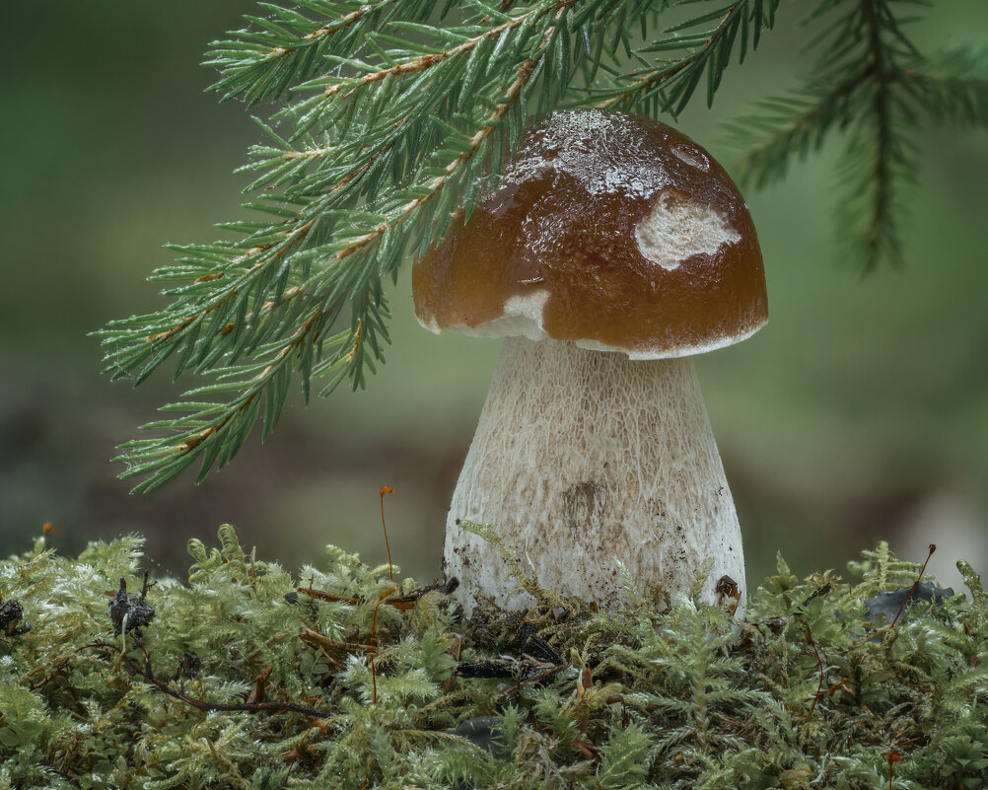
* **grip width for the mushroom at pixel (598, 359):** 0.080 m
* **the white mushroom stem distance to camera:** 0.236 m
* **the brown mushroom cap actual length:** 0.074 m
